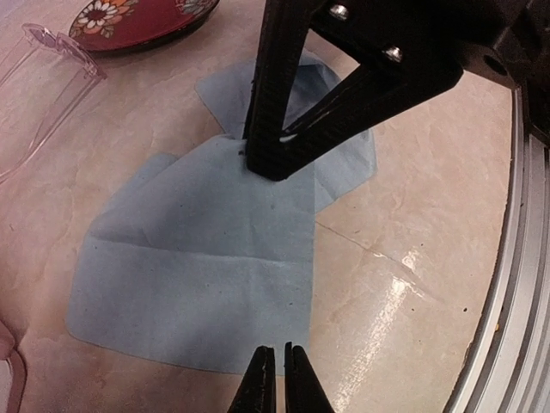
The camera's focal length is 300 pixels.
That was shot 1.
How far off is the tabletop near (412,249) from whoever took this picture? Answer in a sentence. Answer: Measured from the camera, the tabletop near (412,249) is 168 mm away.
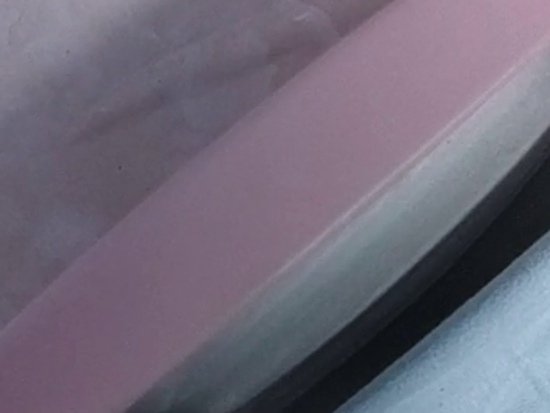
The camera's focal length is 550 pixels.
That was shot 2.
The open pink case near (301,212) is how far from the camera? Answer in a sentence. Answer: The image puts the open pink case near (301,212) at a depth of 46 mm.
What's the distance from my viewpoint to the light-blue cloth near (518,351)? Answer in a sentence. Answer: The camera is separated from the light-blue cloth near (518,351) by 120 mm.
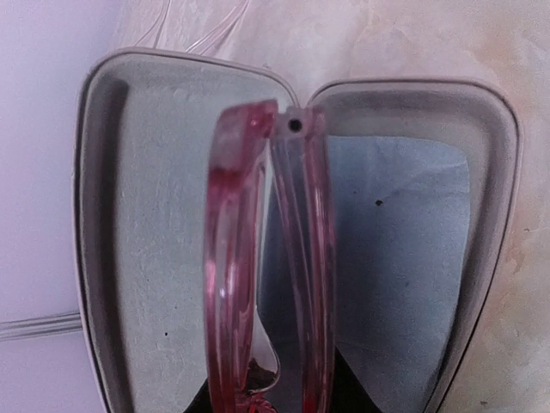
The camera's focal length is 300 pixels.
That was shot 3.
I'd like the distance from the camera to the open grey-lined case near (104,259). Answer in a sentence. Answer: The image puts the open grey-lined case near (104,259) at a depth of 83 mm.
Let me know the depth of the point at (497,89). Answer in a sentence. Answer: In camera coordinates, the point at (497,89) has a depth of 66 mm.
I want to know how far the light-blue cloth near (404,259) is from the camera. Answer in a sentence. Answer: The distance between the lens and the light-blue cloth near (404,259) is 87 mm.
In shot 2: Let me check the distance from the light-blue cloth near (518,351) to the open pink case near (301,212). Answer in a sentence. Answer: A straight line from the light-blue cloth near (518,351) to the open pink case near (301,212) would be 100 mm long.
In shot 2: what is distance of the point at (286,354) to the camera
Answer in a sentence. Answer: The camera is separated from the point at (286,354) by 109 mm.
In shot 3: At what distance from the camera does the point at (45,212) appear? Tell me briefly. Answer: The depth of the point at (45,212) is 464 mm.
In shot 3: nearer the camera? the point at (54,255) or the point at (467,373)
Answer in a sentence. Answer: Looking at the point at (54,255) and the point at (467,373), the camera sits closer to the point at (467,373).
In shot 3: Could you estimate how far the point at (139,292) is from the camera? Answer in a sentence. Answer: The point at (139,292) lies at roughly 95 mm from the camera.
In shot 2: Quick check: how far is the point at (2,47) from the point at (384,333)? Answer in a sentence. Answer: The point at (384,333) lies at a distance from the point at (2,47) of about 121 mm.
